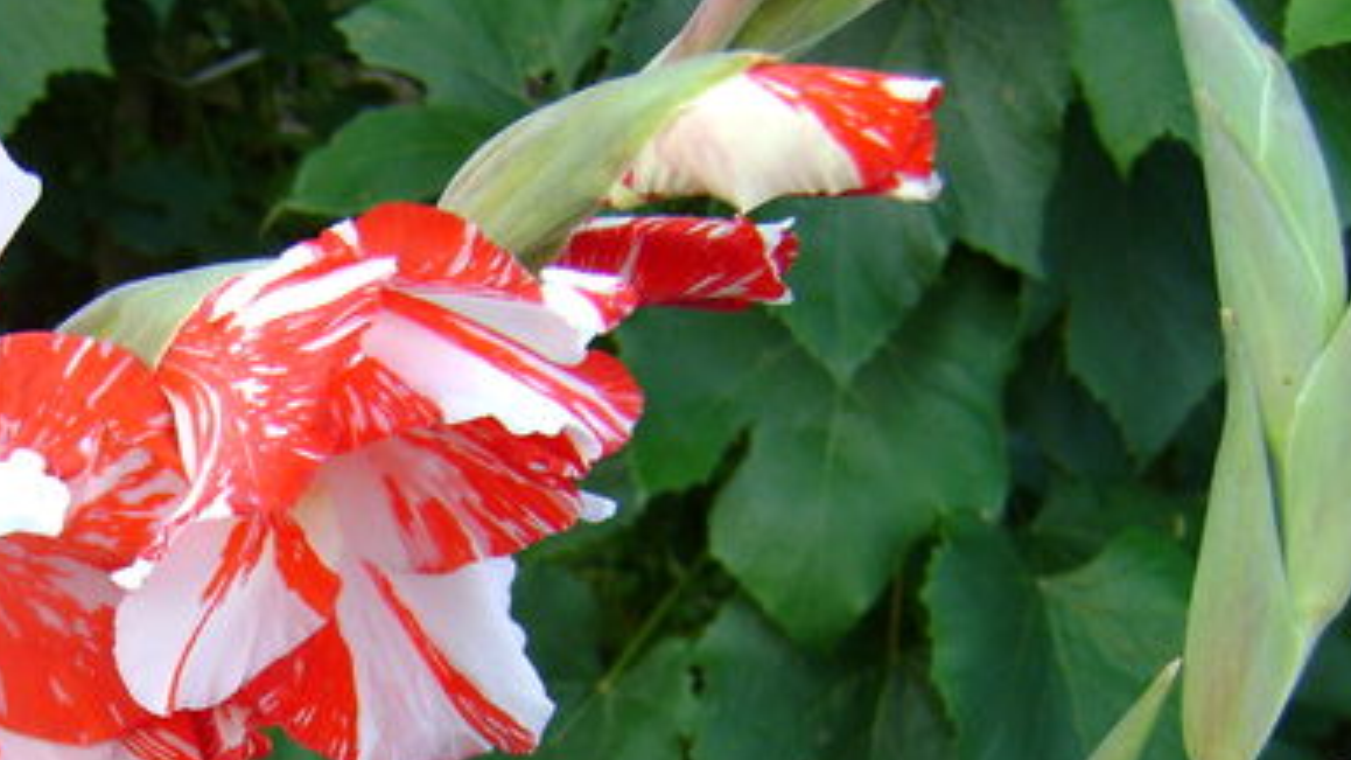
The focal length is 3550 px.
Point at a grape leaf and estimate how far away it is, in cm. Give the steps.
Location: (869, 464)
Endpoints: (754, 597), (1009, 302)
Apparent span = sqrt((1009 - 754)^2 + (597 - 302)^2) = 390 px
Actual span: about 10.3 cm
Depth = focal length * actual span / apparent span = 3550 * 10.3 / 390 = 93.8 cm
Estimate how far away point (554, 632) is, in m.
1.010
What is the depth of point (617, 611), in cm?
104.4
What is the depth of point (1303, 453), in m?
0.470
